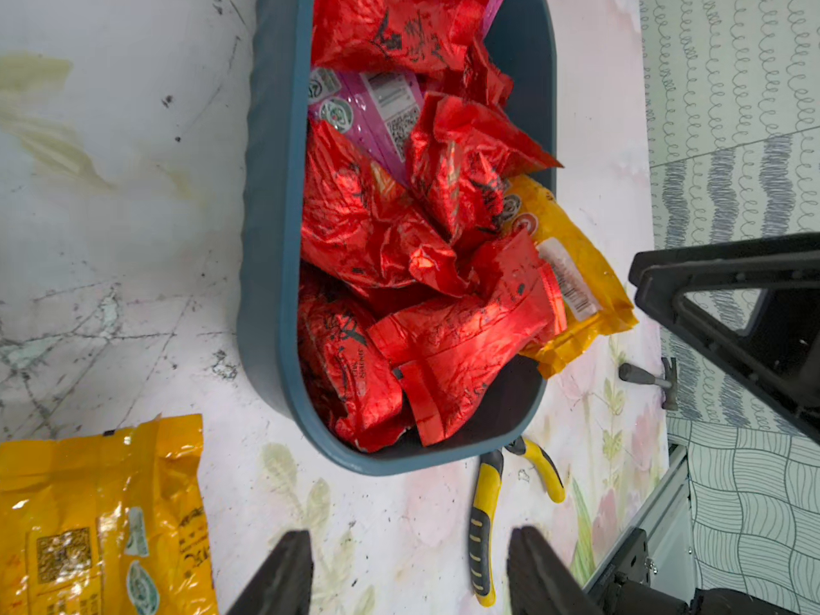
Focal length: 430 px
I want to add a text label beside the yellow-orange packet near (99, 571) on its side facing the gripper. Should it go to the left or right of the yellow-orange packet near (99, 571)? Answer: Right.
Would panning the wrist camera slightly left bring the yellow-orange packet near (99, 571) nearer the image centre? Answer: Yes.
